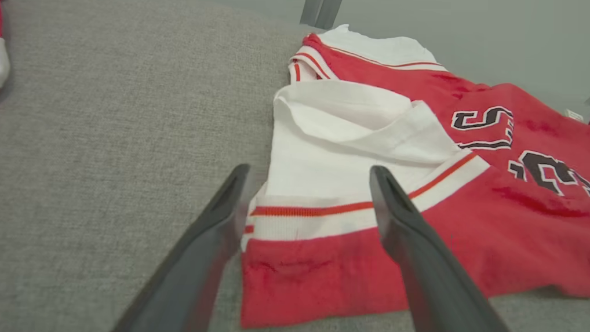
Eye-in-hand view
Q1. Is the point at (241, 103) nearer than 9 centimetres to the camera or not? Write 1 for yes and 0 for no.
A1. 0

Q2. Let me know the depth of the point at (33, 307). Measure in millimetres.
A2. 98

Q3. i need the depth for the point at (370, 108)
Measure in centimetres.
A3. 17.8

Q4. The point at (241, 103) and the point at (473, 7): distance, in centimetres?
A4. 70.0

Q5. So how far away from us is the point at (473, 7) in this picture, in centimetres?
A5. 61.7

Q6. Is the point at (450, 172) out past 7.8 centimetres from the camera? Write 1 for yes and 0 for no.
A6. 1

